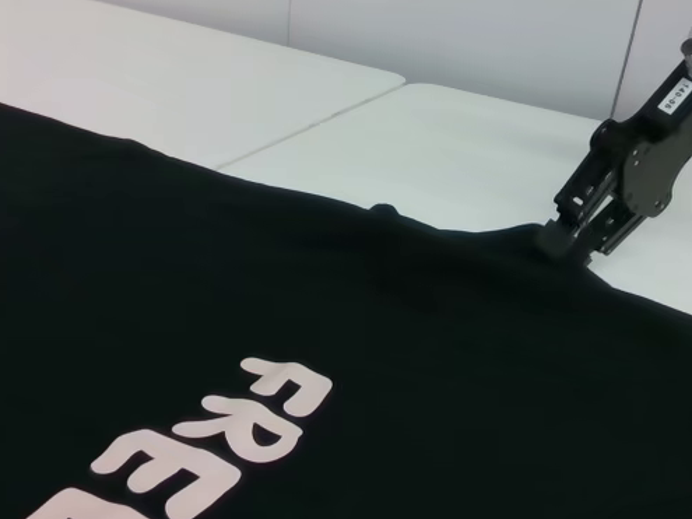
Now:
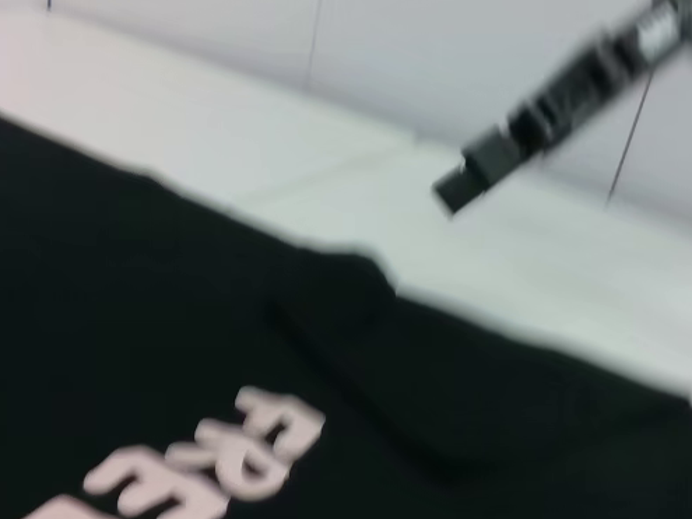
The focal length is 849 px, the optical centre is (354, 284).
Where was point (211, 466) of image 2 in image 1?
[221, 438]
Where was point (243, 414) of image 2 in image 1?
[250, 379]
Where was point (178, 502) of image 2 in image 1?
[189, 478]
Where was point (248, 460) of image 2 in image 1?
[257, 429]
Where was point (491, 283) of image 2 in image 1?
[494, 221]
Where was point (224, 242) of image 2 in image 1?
[215, 208]
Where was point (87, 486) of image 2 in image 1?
[94, 470]
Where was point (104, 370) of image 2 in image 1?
[102, 351]
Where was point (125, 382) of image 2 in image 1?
[125, 362]
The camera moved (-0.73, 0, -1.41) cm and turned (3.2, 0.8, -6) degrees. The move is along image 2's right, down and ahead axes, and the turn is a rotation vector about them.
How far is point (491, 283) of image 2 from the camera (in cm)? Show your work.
Match in image 1: (494, 221)
Lens distortion: small
With the camera's turn undone = (494, 221) rotated by (-3.2, -0.8, 6) degrees = (485, 283)
Shift in x = 485 − 491 = -6 px, too small to triangulate
Depth ≈ 61.2 cm
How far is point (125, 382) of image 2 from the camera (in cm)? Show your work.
Match in image 1: (125, 362)
Lens distortion: small
With the camera's turn undone = (125, 362) rotated by (-3.2, -0.8, 6) degrees = (101, 385)
Shift in x = 101 − 125 = -24 px
Pixels from centre = 101 − 354 = -253 px
Depth = (focal length × move right − pixels from centre × move ahead) ÷ shift = (849 × (-0.73) − (-253) × (-1.41)) ÷ (-24) = (-619.77 − 356.73) ÷ (-24) = -976.5 ÷ (-24) = 40.7 cm
